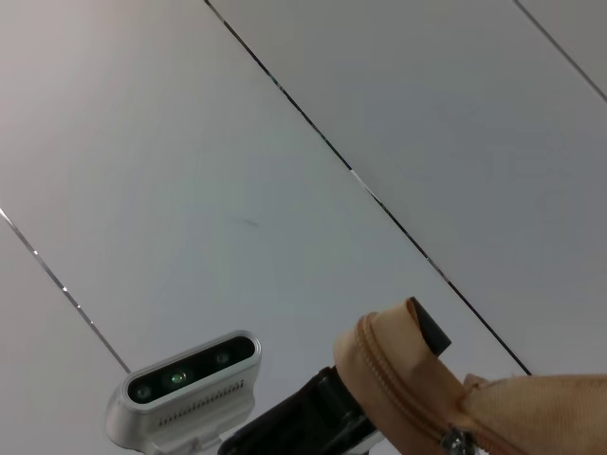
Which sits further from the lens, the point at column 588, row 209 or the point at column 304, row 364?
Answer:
point at column 304, row 364
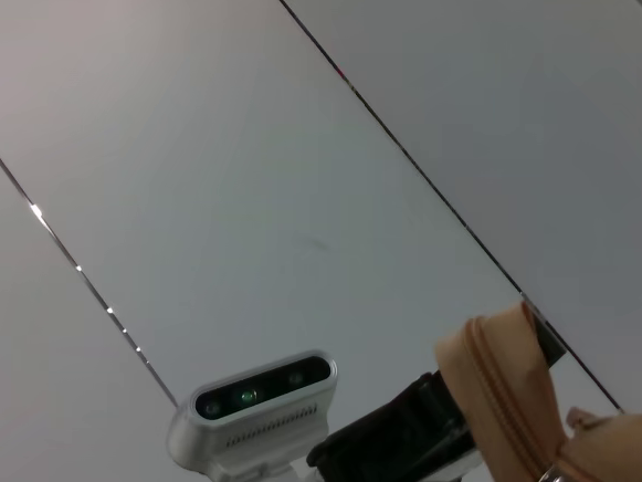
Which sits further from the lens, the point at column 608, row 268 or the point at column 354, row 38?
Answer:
point at column 354, row 38
